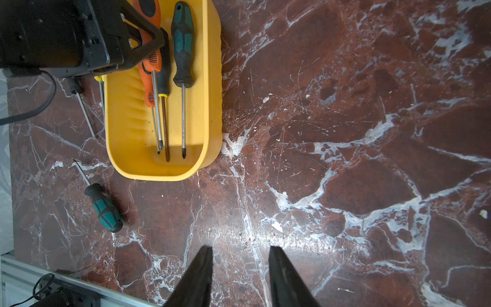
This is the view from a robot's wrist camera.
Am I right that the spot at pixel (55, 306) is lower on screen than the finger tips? yes
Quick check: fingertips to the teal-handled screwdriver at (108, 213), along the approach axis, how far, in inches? 6.5
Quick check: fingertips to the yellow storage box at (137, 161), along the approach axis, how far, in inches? 6.6
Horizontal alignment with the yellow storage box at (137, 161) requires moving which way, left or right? left
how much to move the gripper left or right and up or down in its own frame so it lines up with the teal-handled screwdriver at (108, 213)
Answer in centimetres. 23.5 left; 13.7 down
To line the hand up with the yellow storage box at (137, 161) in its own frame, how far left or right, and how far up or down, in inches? 6.2 left; 1.5 down
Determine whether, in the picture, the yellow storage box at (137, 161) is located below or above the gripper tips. above
